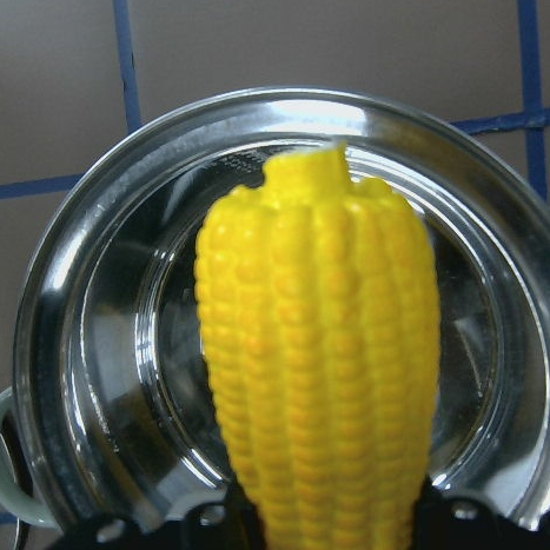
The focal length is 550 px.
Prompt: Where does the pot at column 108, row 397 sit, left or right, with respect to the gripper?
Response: left

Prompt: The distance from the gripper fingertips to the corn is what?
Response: Distance is 7.3 cm.

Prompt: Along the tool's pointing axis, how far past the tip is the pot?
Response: That'd be 10.7 cm.

